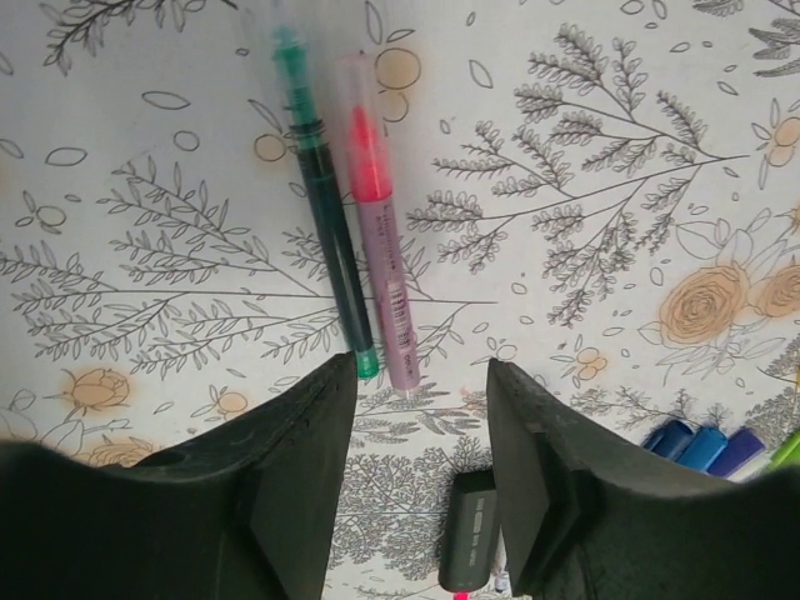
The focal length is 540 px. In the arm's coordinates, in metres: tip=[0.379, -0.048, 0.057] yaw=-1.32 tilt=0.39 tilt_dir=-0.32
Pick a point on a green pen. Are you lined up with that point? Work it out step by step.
Green pen: pixel (303, 96)
Going straight down, the gripper lands at: (394, 304)
Gap right in the image ≈ -0.023 m
Gap up in the image ≈ 0.068 m
Image right, in the arm's axes = (cos(yaw), sin(yaw)) = (cos(-1.32), sin(-1.32)) = (0.248, -0.969)
Image up, in the arm's axes = (-sin(yaw), cos(yaw)) = (0.969, 0.248)
Move = gap right × image right + gap up × image up = -0.023 × (0.248, -0.969) + 0.068 × (0.969, 0.248) = (0.060, 0.039) m
New position = tip + move = (0.379, -0.048) + (0.060, 0.039) = (0.439, -0.009) m
Distance to move = √(0.060² + 0.039²) = 0.072 m
Lined up (within 0.02 m)? 0.072 ≥ 0.02, so no
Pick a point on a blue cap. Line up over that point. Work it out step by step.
Blue cap: pixel (708, 444)
Going straight down, the gripper lands at: (394, 304)
Gap right in the image ≈ 0.154 m
Gap up in the image ≈ -0.103 m
Image right, in the arm's axes = (cos(yaw), sin(yaw)) = (cos(-1.32), sin(-1.32)) = (0.248, -0.969)
Image up, in the arm's axes = (-sin(yaw), cos(yaw)) = (0.969, 0.248)
Move = gap right × image right + gap up × image up = 0.154 × (0.248, -0.969) + (-0.103) × (0.969, 0.248) = (-0.062, -0.175) m
New position = tip + move = (0.379, -0.048) + (-0.062, -0.175) = (0.317, -0.223) m
Distance to move = √((-0.062)² + (-0.175)²) = 0.186 m
Already lined up (within 0.02 m)? 0.186 ≥ 0.02, so no
